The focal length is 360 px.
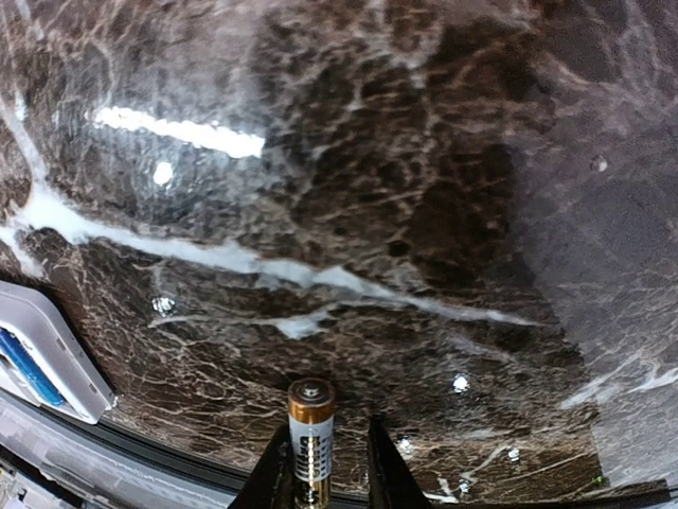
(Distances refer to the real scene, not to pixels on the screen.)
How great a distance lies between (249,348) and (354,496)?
11.2 cm

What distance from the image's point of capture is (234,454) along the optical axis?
121mm

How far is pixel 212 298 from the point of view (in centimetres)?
6.8

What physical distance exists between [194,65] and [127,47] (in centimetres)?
1.2

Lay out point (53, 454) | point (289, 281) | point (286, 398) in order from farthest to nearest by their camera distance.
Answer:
point (53, 454)
point (286, 398)
point (289, 281)

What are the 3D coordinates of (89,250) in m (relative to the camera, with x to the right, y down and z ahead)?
(-0.051, -0.001, 0.066)

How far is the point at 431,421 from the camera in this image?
8.7 centimetres

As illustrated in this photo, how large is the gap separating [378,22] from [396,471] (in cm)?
8.1

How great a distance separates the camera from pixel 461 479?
11.6 centimetres

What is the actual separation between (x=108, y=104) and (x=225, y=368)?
64 mm

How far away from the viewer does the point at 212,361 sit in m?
0.082

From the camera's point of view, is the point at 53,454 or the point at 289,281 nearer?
the point at 289,281

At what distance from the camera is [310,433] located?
0.260 feet

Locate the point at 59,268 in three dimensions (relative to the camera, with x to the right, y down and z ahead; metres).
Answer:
(-0.065, 0.003, 0.071)

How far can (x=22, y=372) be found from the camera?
86 millimetres

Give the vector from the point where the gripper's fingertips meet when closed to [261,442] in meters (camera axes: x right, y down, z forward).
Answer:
(-0.023, 0.011, 0.016)

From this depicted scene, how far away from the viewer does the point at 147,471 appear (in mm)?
164

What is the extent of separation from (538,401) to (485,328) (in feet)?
0.121

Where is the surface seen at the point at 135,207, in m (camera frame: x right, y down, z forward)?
(-0.034, -0.008, 0.058)

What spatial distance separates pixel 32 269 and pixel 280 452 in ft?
0.261

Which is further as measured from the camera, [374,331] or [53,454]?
[53,454]

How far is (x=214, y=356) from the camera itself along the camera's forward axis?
8.1 centimetres

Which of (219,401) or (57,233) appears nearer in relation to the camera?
(57,233)

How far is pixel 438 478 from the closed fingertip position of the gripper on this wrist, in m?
0.056

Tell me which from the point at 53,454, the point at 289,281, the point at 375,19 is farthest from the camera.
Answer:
the point at 53,454

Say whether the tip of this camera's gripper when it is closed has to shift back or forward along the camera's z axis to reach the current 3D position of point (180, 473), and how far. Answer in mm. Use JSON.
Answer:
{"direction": "forward", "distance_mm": 67}

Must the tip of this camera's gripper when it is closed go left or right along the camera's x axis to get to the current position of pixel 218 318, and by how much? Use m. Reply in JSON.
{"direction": "left", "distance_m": 0.023}
